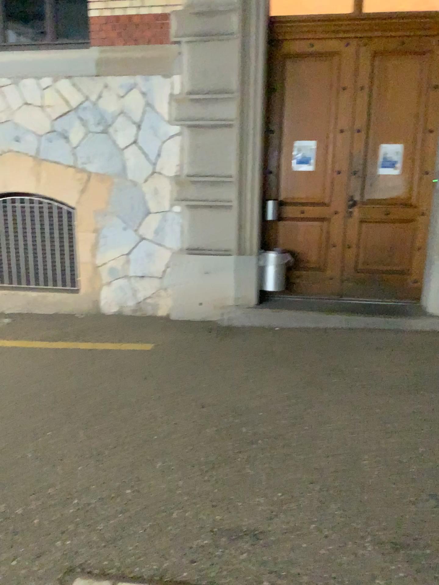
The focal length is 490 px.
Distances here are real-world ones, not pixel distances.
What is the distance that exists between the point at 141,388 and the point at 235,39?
10.9 feet

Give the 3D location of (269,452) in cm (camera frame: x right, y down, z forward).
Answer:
(29, 95, 277)

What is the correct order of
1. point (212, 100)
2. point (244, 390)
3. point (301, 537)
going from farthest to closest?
1. point (212, 100)
2. point (244, 390)
3. point (301, 537)

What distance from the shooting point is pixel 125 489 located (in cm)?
247

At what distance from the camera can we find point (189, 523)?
2.22m

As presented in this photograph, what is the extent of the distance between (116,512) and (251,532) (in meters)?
0.65

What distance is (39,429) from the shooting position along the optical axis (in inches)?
121

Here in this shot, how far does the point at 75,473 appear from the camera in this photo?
8.62ft

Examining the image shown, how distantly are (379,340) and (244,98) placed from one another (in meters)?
2.62

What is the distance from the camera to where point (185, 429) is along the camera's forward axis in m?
3.04

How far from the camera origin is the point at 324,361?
4055 mm

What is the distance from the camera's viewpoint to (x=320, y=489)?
95.9 inches

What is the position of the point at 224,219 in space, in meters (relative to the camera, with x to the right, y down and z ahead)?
(0.06, -0.69, 4.99)

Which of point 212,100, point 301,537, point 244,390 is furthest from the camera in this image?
point 212,100

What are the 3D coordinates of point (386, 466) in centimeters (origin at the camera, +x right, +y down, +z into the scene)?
(90, 97, 261)

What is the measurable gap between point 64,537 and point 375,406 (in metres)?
2.07

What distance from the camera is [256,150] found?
4.79m

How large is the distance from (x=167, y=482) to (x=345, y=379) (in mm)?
1721

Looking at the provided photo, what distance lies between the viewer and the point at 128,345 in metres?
4.57

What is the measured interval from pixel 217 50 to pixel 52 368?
3.38 meters

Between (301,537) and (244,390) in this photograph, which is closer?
(301,537)
